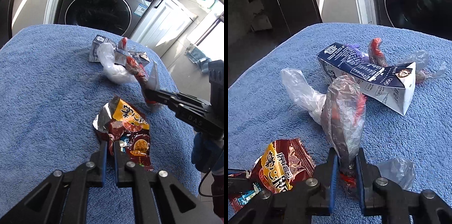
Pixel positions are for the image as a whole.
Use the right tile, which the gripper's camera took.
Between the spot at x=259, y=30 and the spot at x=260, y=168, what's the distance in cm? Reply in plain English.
The vector from the spot at x=259, y=30 to the spot at x=260, y=168 has a length of 343.0 cm.
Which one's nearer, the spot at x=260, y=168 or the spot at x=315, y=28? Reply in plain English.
In the comparison between the spot at x=260, y=168 and the spot at x=315, y=28, the closer to the camera is the spot at x=260, y=168.
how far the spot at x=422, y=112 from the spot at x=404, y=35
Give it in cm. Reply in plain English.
As the crow flies, the spot at x=422, y=112 to the spot at x=404, y=35 is 20.8 cm.
